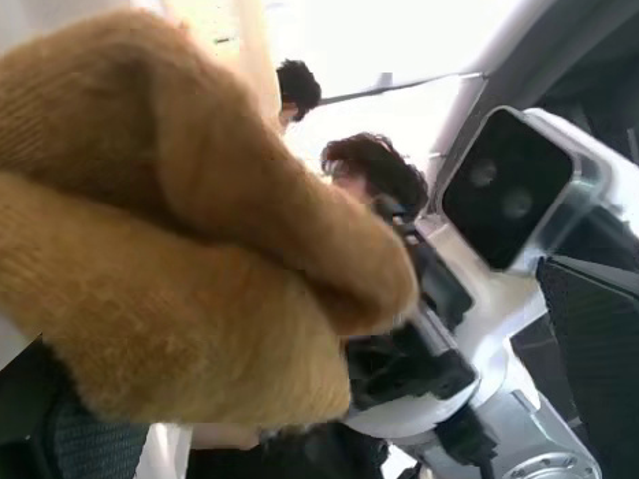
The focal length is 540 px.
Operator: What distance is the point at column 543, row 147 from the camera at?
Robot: Close to 0.154 meters.
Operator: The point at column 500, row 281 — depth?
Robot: Its depth is about 0.164 meters.
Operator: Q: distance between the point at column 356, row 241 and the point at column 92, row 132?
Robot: Around 0.036 meters.
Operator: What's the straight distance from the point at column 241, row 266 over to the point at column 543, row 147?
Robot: About 0.117 meters.
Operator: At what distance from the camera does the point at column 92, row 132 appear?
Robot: Around 0.064 meters.
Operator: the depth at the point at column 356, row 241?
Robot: The point at column 356, row 241 sits about 0.072 meters away.
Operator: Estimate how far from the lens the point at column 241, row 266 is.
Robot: Looks like 0.068 meters.
